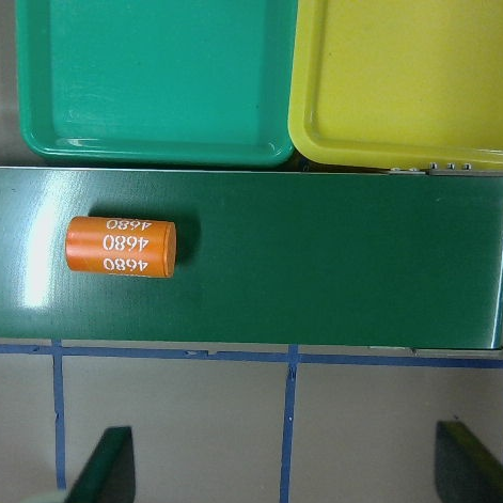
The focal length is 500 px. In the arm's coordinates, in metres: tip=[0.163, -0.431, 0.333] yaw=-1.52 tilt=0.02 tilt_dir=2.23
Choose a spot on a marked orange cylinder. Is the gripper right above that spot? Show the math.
Marked orange cylinder: pixel (104, 245)
Going straight down, the gripper lands at: (264, 285)
Offset right in the image ≈ -0.126 m
Offset up in the image ≈ 0.041 m
Image right, in the arm's axes = (cos(yaw), sin(yaw)) = (cos(-1.52), sin(-1.52)) = (0.051, -0.999)
Image up, in the arm's axes = (-sin(yaw), cos(yaw)) = (0.999, 0.051)
Move = offset right × image right + offset up × image up = -0.126 × (0.051, -0.999) + 0.041 × (0.999, 0.051) = (0.035, 0.128) m
Goal = tip + move = (0.163, -0.431) + (0.035, 0.128) = (0.198, -0.303) m
Distance to move = √(0.035² + 0.128²) = 0.133 m
Lined up (within 0.02 m)? 0.133 ≥ 0.02, so no
